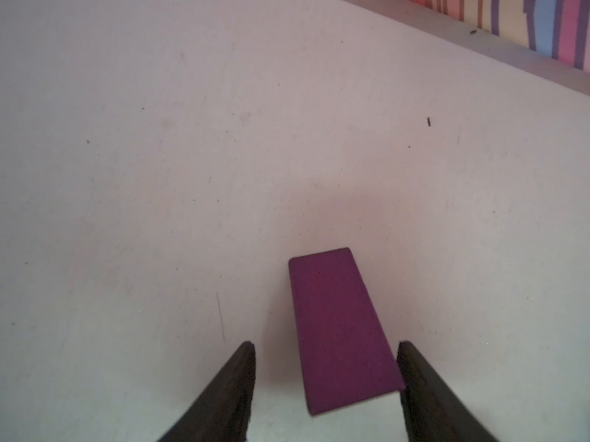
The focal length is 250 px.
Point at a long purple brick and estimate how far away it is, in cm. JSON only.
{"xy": [350, 367], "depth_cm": 8.0}
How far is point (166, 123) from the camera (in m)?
0.116
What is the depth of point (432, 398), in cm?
6.7
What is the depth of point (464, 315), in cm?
12.2
